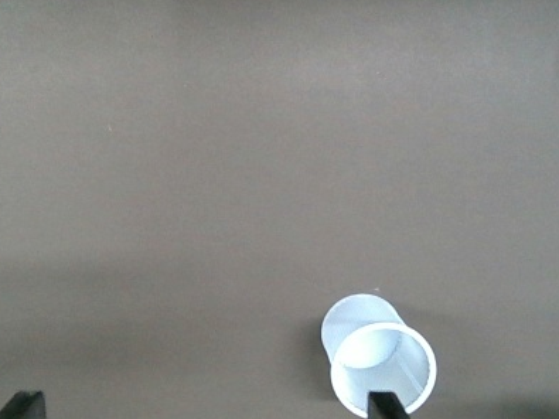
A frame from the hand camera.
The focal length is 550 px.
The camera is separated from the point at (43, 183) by 52.7 centimeters.
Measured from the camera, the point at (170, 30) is 51.2 centimeters away.
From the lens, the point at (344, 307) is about 55.8 centimeters away.
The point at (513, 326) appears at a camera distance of 58.2 centimeters.
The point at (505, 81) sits 54.0 centimeters from the camera.
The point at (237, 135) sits 53.2 centimeters from the camera.
